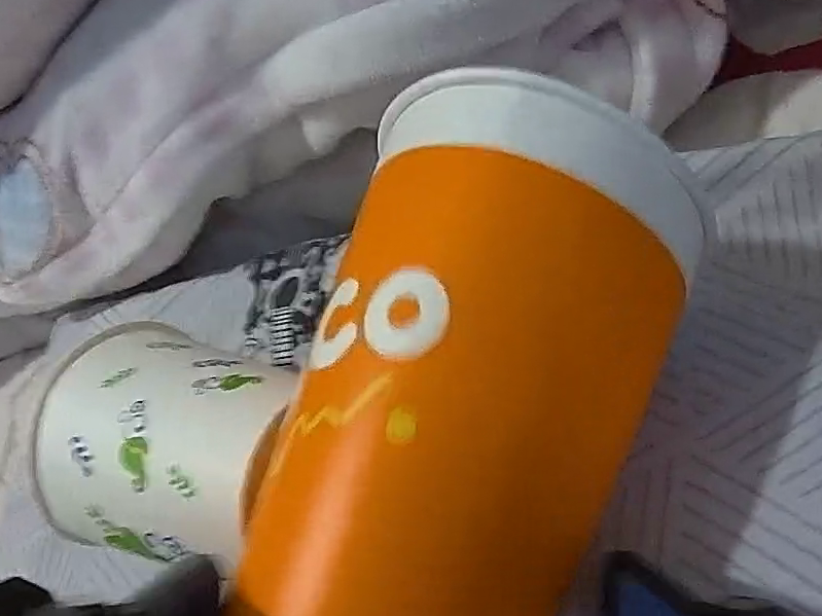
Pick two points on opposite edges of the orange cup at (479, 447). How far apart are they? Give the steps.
Actual span ~ 5.5 cm
Edge pixels: (300, 388), (609, 491)
Apparent span = sqrt((609 - 300)**2 + (491 - 388)**2) = 326 px
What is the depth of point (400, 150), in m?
0.130
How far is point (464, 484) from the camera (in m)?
0.114
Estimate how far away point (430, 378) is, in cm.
11.6
